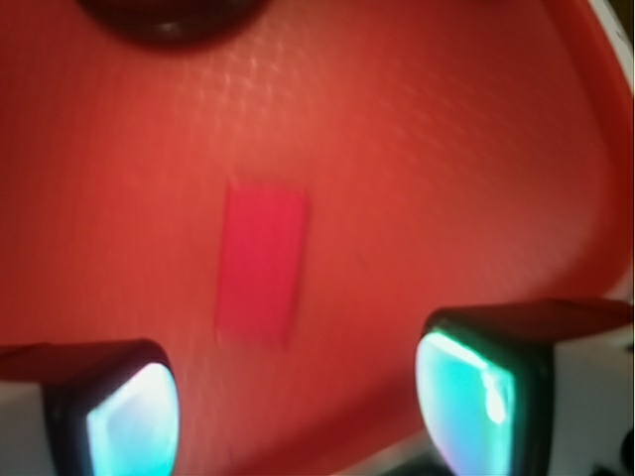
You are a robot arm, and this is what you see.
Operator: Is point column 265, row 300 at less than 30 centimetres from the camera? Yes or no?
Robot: Yes.
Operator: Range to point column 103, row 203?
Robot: The scene depth at point column 103, row 203 is 12.9 centimetres.
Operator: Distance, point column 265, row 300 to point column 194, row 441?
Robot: The 3D distance between point column 265, row 300 and point column 194, row 441 comes to 8.2 centimetres.
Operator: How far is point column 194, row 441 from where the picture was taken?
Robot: The distance from the camera to point column 194, row 441 is 14.7 centimetres.
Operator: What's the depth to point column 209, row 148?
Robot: In camera coordinates, point column 209, row 148 has a depth of 12.7 centimetres.
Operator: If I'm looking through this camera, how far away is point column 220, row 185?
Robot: As far as I can tell, point column 220, row 185 is 13.0 centimetres from the camera.
